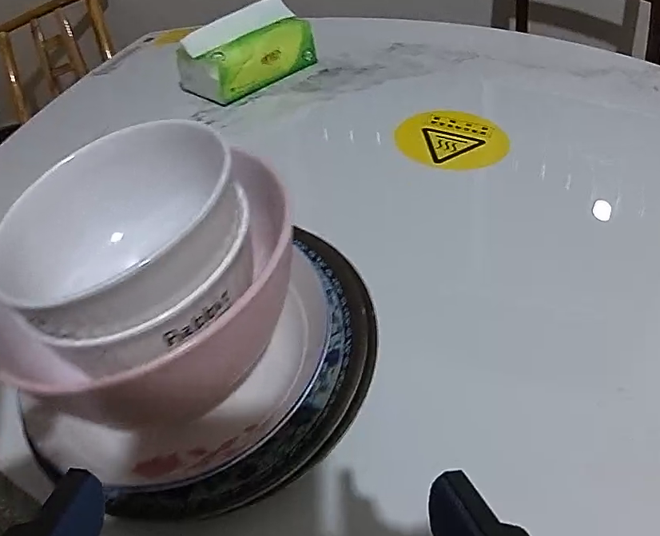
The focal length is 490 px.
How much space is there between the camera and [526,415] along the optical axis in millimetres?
223

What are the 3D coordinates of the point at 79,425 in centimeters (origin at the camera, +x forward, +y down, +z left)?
(21.7, 7.9, 12.7)

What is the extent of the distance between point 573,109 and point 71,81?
4.802ft

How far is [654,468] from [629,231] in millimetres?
176

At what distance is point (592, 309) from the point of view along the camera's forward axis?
26.2 cm

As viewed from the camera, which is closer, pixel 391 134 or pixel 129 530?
pixel 129 530

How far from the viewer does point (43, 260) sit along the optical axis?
202 mm

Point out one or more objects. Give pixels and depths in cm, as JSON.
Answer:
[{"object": "yellow warning sticker", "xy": [449, 140], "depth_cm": 39.9}, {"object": "white bowl", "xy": [121, 240], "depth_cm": 22.8}, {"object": "pink bowl", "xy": [160, 367], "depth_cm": 14.8}, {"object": "green tissue box", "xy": [248, 61], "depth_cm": 48.0}, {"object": "white marble table", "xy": [631, 344], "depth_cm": 24.2}]

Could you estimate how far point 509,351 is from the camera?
250mm

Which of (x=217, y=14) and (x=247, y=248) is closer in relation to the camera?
(x=247, y=248)

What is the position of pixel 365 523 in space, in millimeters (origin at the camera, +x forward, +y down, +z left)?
(195, 111, -18)

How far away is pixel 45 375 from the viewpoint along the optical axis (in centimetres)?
17.4

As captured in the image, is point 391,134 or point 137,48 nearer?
point 391,134

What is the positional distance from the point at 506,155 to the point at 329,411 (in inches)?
10.63

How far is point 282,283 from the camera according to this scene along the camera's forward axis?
189 millimetres

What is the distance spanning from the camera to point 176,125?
215 mm

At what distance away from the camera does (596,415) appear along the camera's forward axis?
21.7 cm

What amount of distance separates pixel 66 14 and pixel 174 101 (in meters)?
1.189
